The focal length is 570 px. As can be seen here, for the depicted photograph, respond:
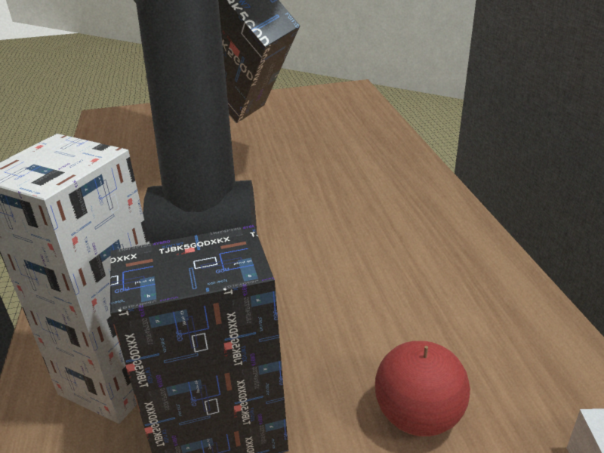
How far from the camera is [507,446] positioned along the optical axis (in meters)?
0.433

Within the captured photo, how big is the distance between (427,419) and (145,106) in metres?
0.820

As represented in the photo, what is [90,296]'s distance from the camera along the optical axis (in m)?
0.399

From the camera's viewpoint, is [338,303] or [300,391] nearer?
[300,391]

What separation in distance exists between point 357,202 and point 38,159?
42.7cm

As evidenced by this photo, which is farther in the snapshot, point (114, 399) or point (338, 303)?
point (338, 303)

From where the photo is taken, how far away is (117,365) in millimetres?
443

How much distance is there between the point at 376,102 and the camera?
40.05 inches

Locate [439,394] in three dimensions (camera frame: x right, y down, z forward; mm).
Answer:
(98, 120, 407)

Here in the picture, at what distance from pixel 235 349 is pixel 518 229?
82.5cm

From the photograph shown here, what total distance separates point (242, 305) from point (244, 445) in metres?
0.133

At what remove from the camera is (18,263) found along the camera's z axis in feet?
1.319

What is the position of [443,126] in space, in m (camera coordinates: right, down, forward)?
(0.634, -0.448, 2.560)

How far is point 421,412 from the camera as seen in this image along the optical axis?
0.407 meters

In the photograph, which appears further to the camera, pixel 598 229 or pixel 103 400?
pixel 598 229

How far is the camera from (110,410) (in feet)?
1.497

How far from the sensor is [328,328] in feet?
1.789
